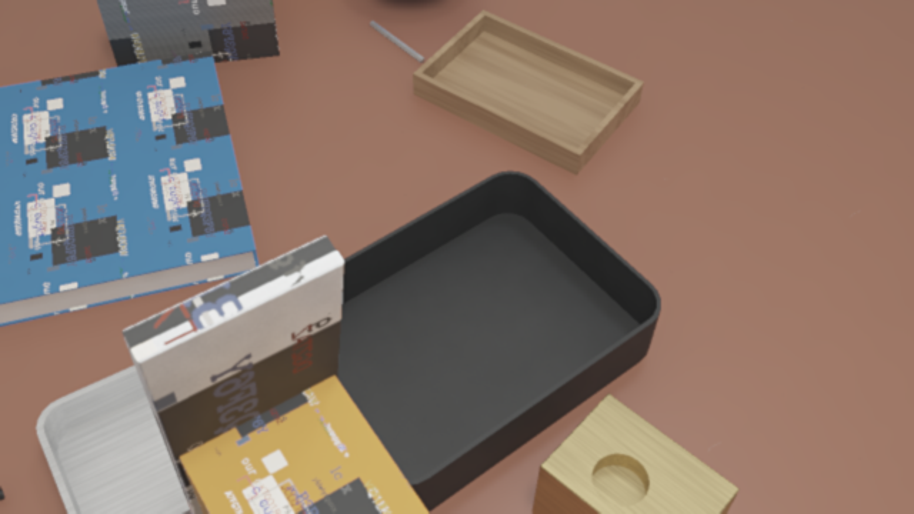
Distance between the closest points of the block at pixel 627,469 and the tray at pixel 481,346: 2.0cm
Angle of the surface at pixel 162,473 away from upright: 90°
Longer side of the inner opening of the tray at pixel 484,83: 11.0cm
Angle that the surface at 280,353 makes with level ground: 79°
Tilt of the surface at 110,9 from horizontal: 90°
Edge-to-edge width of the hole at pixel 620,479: 2.4cm
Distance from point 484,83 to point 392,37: 7.3cm
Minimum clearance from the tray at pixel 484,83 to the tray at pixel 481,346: 4.5cm
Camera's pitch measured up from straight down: 39°
